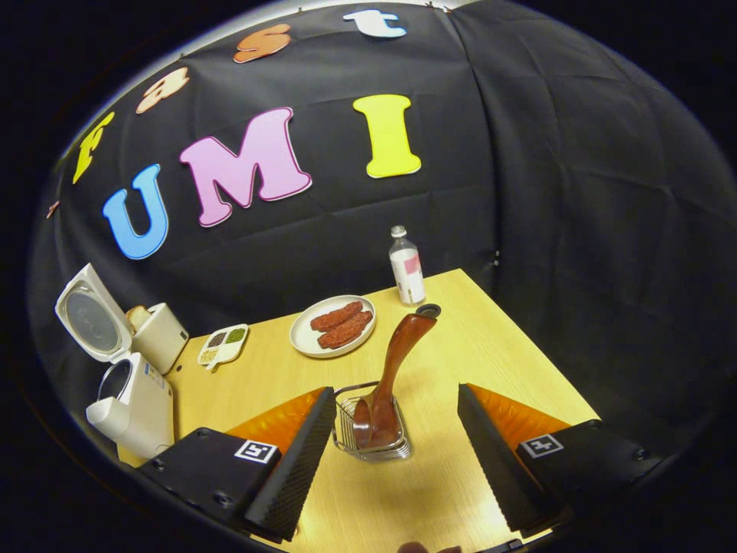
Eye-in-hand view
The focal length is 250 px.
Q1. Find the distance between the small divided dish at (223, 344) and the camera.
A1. 554mm

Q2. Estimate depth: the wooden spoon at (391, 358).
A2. 204mm

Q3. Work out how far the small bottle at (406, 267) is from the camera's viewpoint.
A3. 476mm

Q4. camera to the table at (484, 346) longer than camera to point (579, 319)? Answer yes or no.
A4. no

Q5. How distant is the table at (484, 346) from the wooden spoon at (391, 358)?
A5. 231mm

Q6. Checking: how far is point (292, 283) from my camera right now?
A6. 708mm

